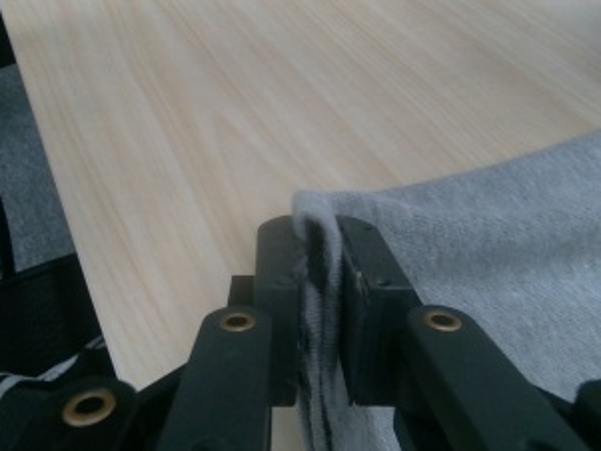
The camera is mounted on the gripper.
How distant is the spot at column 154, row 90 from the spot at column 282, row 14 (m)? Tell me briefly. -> Roughly 0.08 meters.
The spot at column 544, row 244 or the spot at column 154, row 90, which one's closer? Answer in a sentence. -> I'd say the spot at column 544, row 244.
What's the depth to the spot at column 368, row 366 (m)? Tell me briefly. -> 0.07 meters, roughly.
